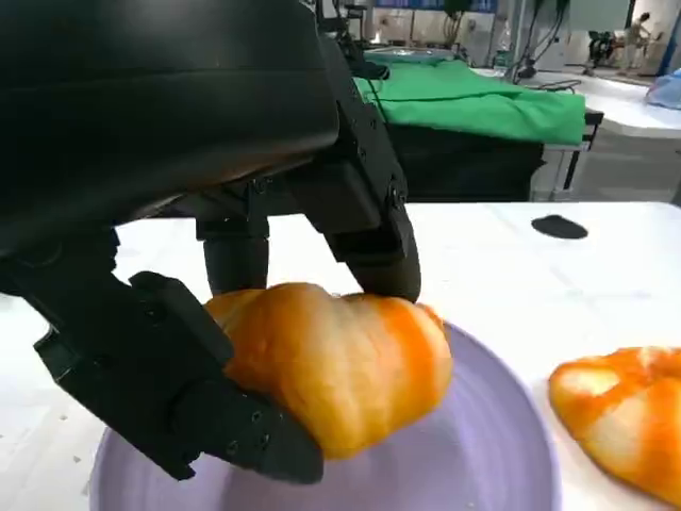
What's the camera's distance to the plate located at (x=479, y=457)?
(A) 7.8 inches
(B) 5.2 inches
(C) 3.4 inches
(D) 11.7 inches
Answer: A
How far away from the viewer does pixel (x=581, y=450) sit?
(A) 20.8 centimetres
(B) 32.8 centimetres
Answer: A
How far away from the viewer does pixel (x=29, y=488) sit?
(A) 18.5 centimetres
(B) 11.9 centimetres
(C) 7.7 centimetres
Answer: A
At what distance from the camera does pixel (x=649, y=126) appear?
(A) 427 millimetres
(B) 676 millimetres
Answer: B
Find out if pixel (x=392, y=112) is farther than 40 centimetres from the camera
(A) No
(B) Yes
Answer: B
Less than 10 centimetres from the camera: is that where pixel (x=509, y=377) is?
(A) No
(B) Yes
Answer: A
